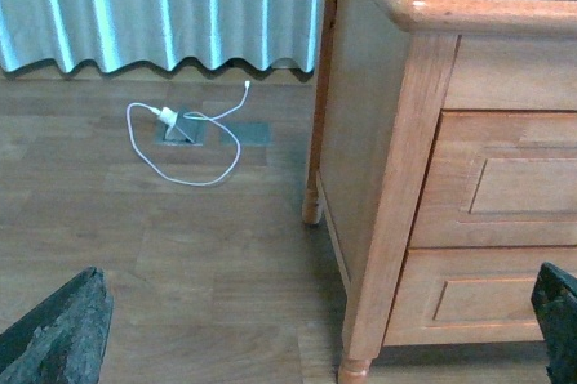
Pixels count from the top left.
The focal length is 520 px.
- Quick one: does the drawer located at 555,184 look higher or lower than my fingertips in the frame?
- The drawer located at 555,184 is higher in the frame.
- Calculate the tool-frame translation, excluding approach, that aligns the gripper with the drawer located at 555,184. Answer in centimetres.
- It's 25.8 cm to the right and 16.3 cm down.
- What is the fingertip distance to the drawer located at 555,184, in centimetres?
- Close to 44.8 cm.
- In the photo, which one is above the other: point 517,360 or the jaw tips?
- The jaw tips appear above point 517,360 in the photo.
